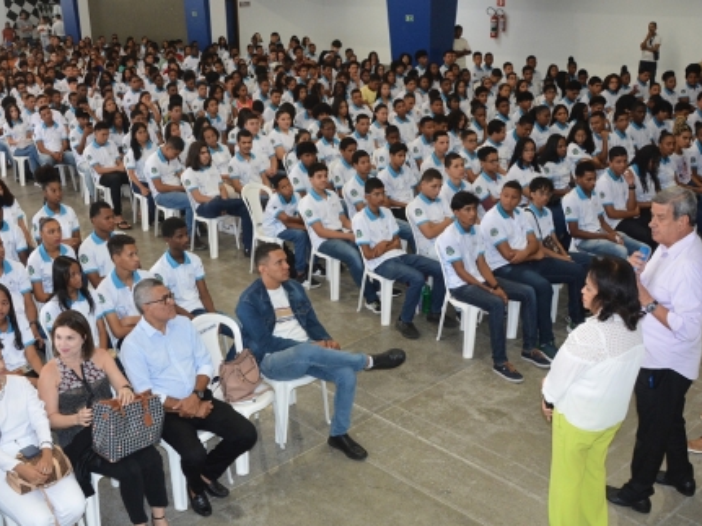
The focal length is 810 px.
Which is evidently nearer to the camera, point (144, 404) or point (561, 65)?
point (144, 404)

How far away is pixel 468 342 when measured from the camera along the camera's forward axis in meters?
5.11

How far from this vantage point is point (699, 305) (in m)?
3.31

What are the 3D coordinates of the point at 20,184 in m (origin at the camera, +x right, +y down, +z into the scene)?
(-3.86, -0.92, 9.22)

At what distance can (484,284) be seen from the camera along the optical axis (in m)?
5.06

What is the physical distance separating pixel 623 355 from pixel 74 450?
219 cm

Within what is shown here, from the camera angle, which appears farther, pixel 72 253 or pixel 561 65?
pixel 561 65

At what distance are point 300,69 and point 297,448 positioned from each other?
342 inches

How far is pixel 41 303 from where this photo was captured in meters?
4.82

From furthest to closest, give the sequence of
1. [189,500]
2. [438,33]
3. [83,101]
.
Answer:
[438,33] > [83,101] > [189,500]

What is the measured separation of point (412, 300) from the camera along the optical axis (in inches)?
211

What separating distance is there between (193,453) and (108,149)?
5130mm

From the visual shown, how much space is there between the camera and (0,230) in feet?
17.6

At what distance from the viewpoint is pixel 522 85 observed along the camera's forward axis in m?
10.1

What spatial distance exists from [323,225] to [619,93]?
5823 millimetres

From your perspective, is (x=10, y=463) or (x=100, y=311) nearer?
(x=10, y=463)

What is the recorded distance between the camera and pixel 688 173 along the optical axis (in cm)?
724

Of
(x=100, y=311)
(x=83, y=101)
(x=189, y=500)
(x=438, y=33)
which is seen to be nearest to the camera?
(x=189, y=500)

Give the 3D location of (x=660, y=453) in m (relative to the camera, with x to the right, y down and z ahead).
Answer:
(1.29, 0.80, 3.53)

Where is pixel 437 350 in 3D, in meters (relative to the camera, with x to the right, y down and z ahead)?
(0.54, 0.56, 5.21)

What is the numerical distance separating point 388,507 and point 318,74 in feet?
30.1

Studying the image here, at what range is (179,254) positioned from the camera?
4.71 meters

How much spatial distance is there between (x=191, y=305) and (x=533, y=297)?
2073 millimetres
